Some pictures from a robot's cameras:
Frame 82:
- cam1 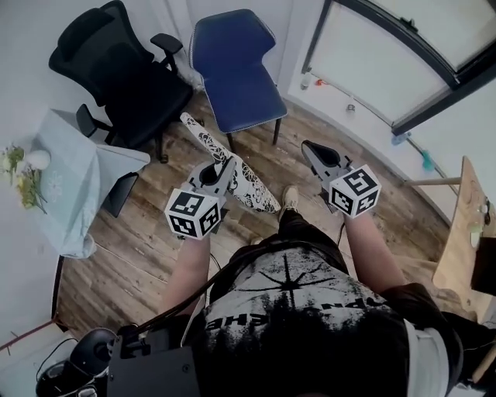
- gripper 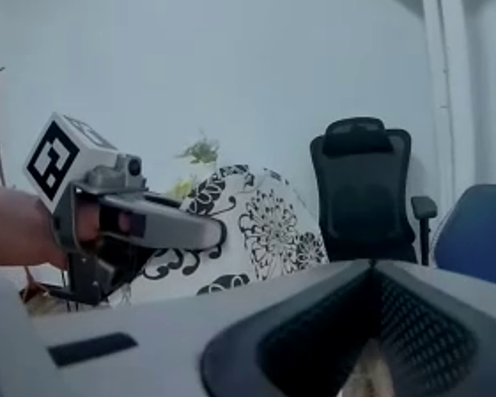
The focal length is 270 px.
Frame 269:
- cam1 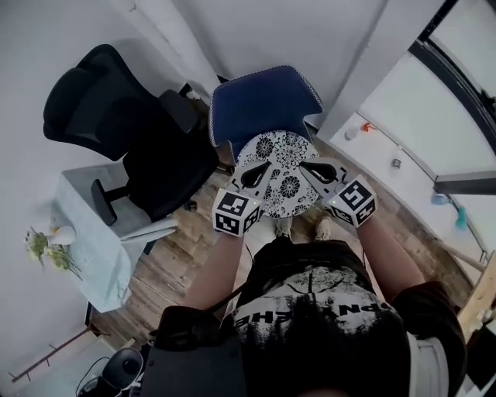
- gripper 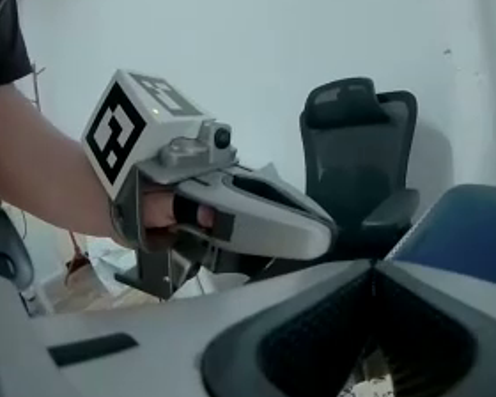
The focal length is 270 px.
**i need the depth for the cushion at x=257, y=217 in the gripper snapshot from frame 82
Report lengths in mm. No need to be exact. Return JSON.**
{"answer_mm": 252}

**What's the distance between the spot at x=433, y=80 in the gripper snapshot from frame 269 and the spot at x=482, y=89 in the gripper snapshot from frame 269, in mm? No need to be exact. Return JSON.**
{"answer_mm": 560}

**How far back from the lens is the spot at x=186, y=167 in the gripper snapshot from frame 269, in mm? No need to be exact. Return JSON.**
{"answer_mm": 201}

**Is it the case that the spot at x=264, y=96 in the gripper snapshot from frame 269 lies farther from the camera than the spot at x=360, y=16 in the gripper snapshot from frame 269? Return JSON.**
{"answer": true}

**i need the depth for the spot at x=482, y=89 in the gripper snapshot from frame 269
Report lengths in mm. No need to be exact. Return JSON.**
{"answer_mm": 398}

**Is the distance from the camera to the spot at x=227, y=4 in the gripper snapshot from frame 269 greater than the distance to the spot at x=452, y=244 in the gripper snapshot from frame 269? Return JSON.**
{"answer": true}

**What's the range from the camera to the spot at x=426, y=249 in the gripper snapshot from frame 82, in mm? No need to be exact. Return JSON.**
{"answer_mm": 932}

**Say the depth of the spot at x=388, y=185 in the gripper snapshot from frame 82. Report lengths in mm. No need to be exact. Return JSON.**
{"answer_mm": 1175}

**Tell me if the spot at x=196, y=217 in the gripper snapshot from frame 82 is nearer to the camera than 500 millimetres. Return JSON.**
{"answer": true}

